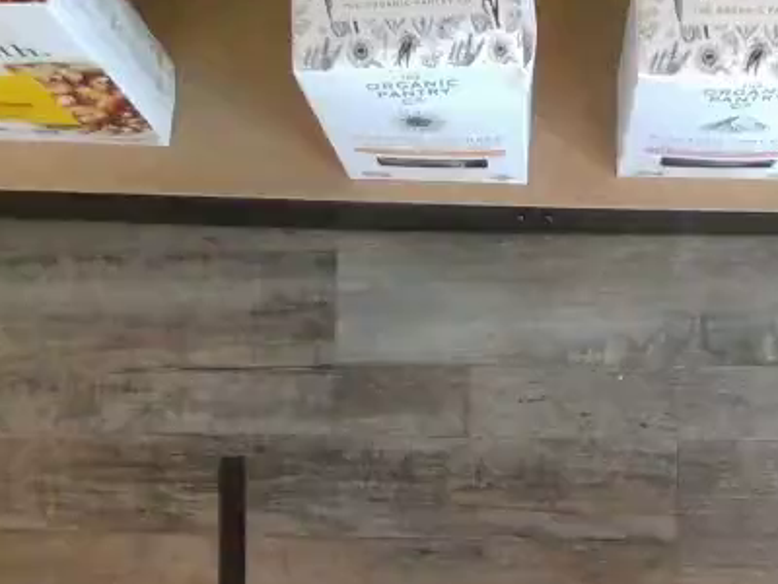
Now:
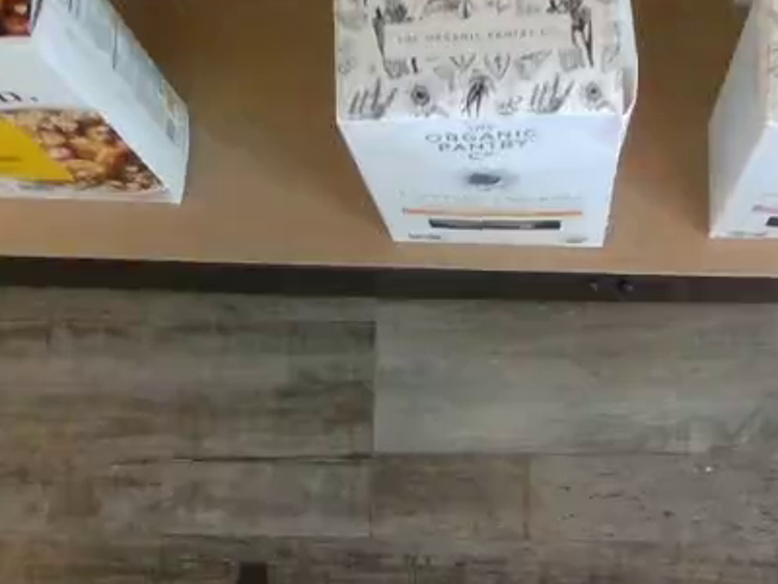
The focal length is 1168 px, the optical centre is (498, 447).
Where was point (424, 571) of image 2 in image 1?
[378, 464]
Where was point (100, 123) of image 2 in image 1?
[101, 75]
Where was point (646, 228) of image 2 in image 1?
[564, 167]
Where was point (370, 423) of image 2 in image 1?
[332, 338]
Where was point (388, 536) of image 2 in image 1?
[347, 434]
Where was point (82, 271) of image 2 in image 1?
[83, 205]
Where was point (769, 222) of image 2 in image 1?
[662, 162]
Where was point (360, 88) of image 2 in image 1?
[312, 45]
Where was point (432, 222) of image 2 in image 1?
[380, 160]
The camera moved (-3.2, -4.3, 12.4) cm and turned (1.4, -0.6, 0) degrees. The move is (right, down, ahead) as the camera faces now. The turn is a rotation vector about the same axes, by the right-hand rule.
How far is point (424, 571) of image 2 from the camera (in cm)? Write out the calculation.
Match in image 1: (378, 464)
Lens distortion: small
With the camera's turn undone = (378, 464) rotated by (-1.4, 0.6, 0) degrees = (390, 493)
Shift in y = 493 − 571 = -78 px
Pixels from centre = 493 − 447 = 46 px
Depth = (focal length × move down − pixels from centre × move ahead) ÷ shift = (1168 × (-4.3) − 46 × 12.4) ÷ (-78) = (-5022.4 − 570.4) ÷ (-78) = -5592.8 ÷ (-78) = 71.7 cm
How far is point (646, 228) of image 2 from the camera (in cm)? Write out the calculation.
Match in image 1: (564, 167)
Lens distortion: small
With the camera's turn undone = (564, 167) rotated by (-1.4, 0.6, 0) degrees = (576, 197)
Shift in x = 576 − 646 = -70 px
Pixels from centre = 576 − 498 = 78 px
Depth = (focal length × move right − pixels from centre × move ahead) ÷ shift = (1168 × (-3.2) − 78 × 12.4) ÷ (-70) = (-3737.6 − 967.2) ÷ (-70) = -4704.8 ÷ (-70) = 67.2 cm
